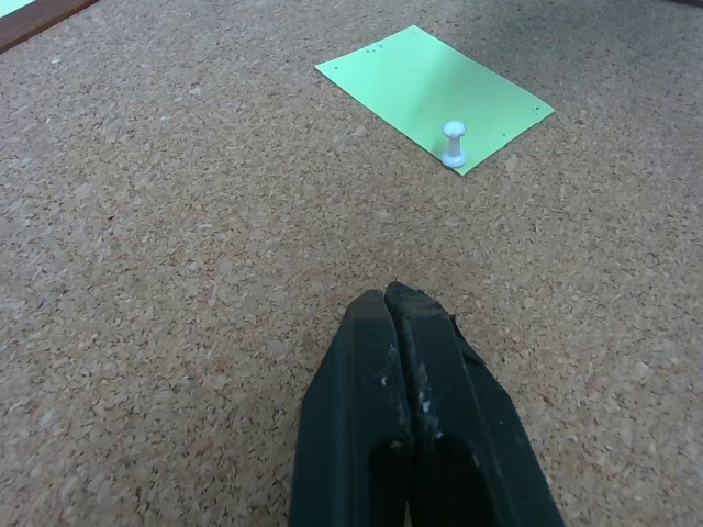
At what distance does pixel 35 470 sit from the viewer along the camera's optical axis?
0.284 feet

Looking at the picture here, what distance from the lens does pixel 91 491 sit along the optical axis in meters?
0.085

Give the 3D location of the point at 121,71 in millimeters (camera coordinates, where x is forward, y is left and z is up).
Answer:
(160, 86, 72)

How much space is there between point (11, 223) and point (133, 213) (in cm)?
3.4

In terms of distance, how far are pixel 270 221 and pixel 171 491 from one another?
0.069 meters

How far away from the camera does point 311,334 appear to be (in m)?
0.103

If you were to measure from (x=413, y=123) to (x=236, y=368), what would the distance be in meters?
0.097

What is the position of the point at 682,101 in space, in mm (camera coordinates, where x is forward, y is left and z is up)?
(155, -119, 59)

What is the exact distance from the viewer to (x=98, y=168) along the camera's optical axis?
0.132m

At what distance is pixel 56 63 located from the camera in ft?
0.532

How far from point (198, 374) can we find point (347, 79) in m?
0.116

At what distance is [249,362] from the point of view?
0.099 m

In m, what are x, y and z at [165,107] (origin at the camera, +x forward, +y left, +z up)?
(0.148, 0.064, 0.055)

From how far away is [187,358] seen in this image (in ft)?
0.328

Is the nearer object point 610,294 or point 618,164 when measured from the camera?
point 610,294

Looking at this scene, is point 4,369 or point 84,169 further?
point 84,169

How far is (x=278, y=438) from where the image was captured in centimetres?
9.1

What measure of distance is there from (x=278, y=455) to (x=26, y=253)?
0.287 ft

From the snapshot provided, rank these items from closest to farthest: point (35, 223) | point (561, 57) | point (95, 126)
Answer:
1. point (35, 223)
2. point (95, 126)
3. point (561, 57)

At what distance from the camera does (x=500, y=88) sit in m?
0.158

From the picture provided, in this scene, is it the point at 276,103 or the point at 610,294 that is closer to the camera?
the point at 610,294

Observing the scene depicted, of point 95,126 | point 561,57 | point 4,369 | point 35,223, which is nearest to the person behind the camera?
point 4,369

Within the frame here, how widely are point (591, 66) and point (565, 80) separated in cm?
1.6
